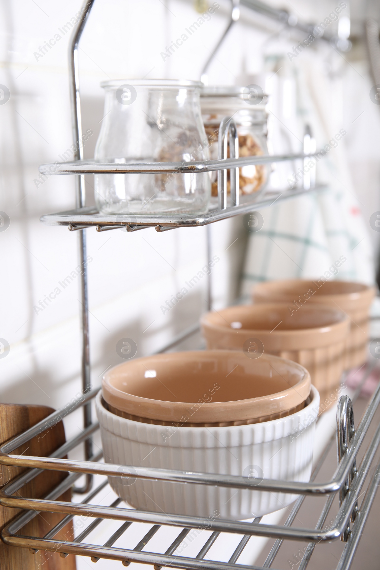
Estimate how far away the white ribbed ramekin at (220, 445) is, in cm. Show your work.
Edges: (103, 454), (313, 449)
Actual size ≈ 9.6 cm
Apparent size = √((313 − 103)² + (454 − 449)²) = 210 px
Focal length ≈ 1210 px
Distance from the camera = focal length × actual size ÷ apparent size = 1210 × 9.6 ÷ 210 = 55.3 cm
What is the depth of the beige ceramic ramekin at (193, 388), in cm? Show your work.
Edges: (101, 388), (310, 388)
Actual size ≈ 10.4 cm
Apparent size = 310 − 101 = 209 px
Distance from the camera = focal length × actual size ÷ apparent size = 1210 × 10.4 ÷ 209 = 60.2 cm
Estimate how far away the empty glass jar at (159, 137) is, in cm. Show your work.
Edges: (151, 79), (151, 214)
Actual size ≈ 6.6 cm
Apparent size = 214 − 79 = 135 px
Distance from the camera = focal length × actual size ÷ apparent size = 1210 × 6.6 ÷ 135 = 59.2 cm
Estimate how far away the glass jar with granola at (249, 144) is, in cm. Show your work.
Edges: (240, 87), (244, 199)
Actual size ≈ 6.3 cm
Apparent size = √((244 − 240)² + (199 − 87)²) = 112 px
Distance from the camera = focal length × actual size ÷ apparent size = 1210 × 6.3 ÷ 112 = 68.1 cm
